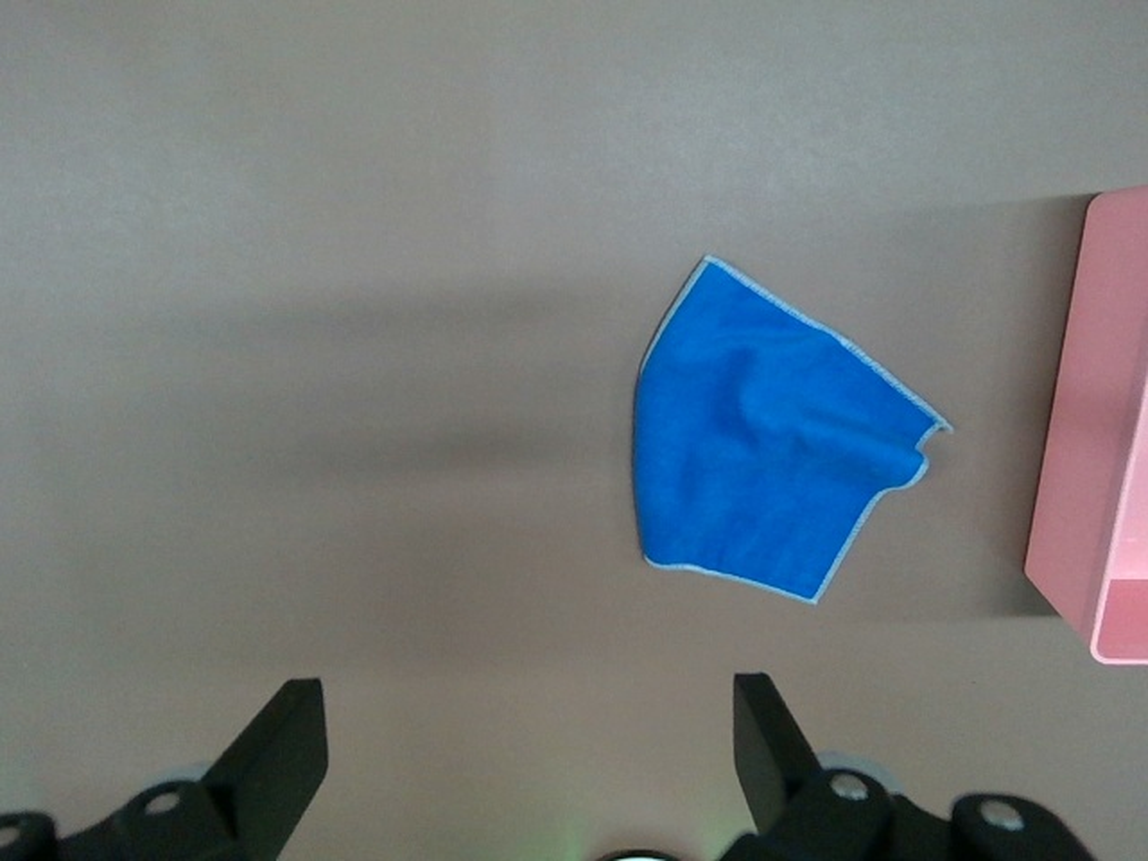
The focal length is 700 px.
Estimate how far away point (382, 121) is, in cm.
49.0
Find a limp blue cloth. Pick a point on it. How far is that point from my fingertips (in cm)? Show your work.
Where the fingertips would meet: at (532, 686), depth ≈ 16.4 cm
Limp blue cloth: at (772, 440), depth ≈ 52.7 cm
Forward = object depth − fingertip depth = 52.7 − 16.4 = 36.3 cm
Right of the fingertips ≈ 15.8 cm
Down from the fingertips ≈ -5.4 cm
Total distance = √(forward² + right² + down²) = √(36.3² + 15.8² + (-5.4)²) = 40.0 cm
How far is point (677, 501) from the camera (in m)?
0.555
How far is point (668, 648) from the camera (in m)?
0.607
